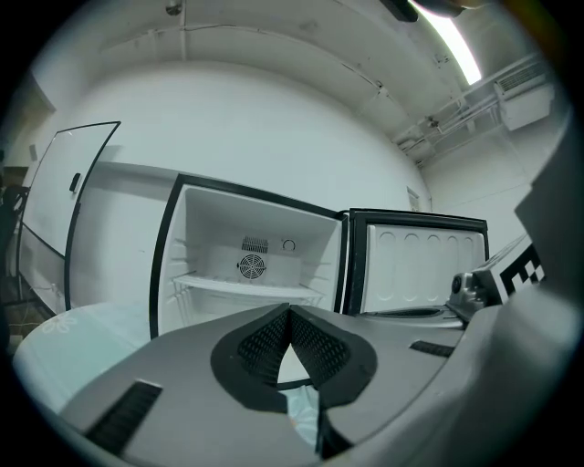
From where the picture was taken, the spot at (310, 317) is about 81 millimetres away.
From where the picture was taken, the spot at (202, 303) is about 357 millimetres away.
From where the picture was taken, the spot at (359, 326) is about 67 millimetres away.
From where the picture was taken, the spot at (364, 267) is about 262 millimetres away.
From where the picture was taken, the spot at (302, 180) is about 771 millimetres away.
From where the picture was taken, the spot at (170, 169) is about 527 millimetres away.
